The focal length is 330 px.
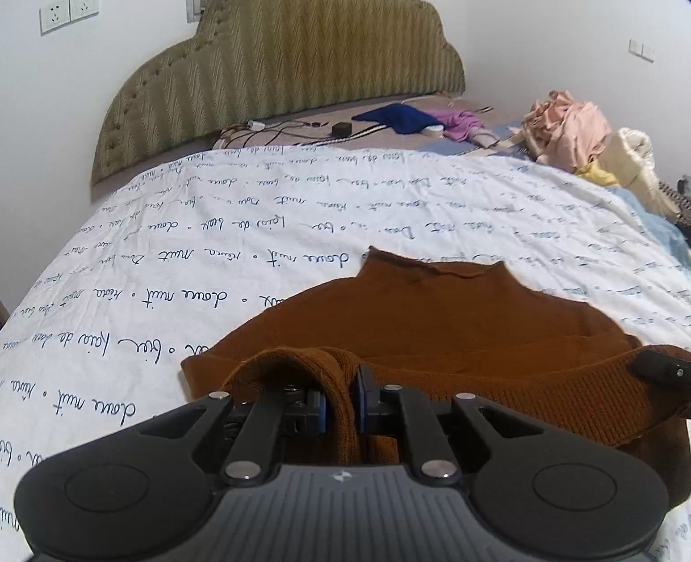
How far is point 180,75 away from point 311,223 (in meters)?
0.743

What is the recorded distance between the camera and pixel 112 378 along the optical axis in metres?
0.240

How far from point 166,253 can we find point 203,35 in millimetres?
806

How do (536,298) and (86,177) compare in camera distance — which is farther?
(86,177)

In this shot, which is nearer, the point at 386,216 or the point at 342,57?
the point at 386,216

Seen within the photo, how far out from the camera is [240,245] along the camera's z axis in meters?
0.387

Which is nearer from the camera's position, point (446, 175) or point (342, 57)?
point (446, 175)

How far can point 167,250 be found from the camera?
368mm

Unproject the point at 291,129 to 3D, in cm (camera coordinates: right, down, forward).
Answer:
(-16.8, -47.1, 95.9)

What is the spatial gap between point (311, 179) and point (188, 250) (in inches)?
9.36

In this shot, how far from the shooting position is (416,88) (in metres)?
1.558

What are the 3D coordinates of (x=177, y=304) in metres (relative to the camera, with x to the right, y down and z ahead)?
(-0.172, 0.023, 0.312)

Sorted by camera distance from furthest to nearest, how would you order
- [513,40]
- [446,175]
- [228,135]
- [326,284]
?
[513,40], [228,135], [446,175], [326,284]

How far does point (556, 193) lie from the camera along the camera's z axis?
568 millimetres

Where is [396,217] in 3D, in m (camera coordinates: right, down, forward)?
(0.072, -0.090, 0.466)

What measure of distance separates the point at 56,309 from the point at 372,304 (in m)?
0.377

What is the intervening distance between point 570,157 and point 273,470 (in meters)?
1.007

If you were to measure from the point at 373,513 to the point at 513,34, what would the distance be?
2.441m

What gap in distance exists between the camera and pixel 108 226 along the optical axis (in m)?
0.449

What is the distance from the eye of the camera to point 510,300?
339 mm

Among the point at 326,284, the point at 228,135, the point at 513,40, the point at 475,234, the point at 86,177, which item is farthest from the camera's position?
the point at 513,40

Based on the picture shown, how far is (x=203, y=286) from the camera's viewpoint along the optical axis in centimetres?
33.2

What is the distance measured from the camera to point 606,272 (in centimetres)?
38.4
